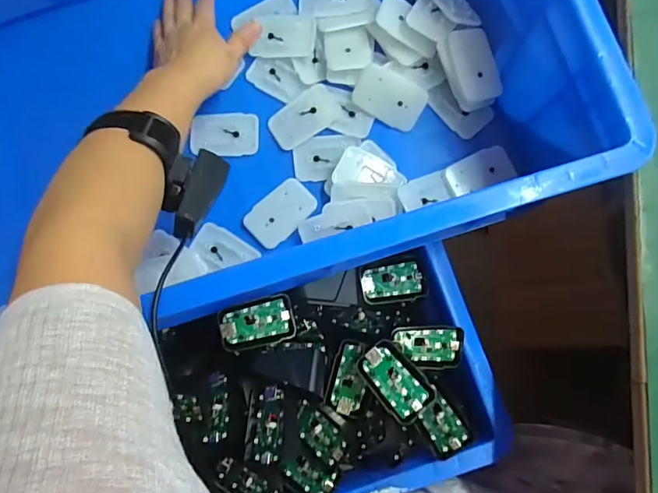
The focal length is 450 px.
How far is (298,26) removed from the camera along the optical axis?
46.2 centimetres

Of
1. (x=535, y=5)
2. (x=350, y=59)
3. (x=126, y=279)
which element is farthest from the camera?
(x=350, y=59)

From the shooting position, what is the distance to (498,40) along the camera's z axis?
0.429 meters

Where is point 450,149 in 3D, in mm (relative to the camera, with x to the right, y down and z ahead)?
(121, -97, 459)

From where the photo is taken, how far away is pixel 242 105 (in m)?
0.462

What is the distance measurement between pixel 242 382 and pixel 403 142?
284 mm

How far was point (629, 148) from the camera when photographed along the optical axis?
0.317 m

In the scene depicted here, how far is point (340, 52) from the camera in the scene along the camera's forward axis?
45.4 cm

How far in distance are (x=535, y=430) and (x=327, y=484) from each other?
32.1 centimetres

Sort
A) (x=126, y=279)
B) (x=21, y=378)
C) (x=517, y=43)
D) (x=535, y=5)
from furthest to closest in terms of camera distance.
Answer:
(x=517, y=43) > (x=535, y=5) > (x=126, y=279) > (x=21, y=378)

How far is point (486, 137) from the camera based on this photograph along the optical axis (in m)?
0.461

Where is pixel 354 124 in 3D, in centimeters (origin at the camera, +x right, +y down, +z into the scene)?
(2.5, -12.3, 45.6)

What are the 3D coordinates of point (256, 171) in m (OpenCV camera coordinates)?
(-0.073, -0.075, 0.453)

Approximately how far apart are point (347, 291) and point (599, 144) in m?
0.239

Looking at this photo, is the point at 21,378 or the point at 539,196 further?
the point at 539,196

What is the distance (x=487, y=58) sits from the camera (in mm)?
435

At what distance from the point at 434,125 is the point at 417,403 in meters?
0.271

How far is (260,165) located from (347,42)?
0.492 feet

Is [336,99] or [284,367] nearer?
[284,367]

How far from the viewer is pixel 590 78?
0.337 meters

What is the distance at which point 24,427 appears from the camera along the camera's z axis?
16.5 centimetres

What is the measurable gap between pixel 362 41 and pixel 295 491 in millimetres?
440

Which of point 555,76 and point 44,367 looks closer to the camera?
point 44,367
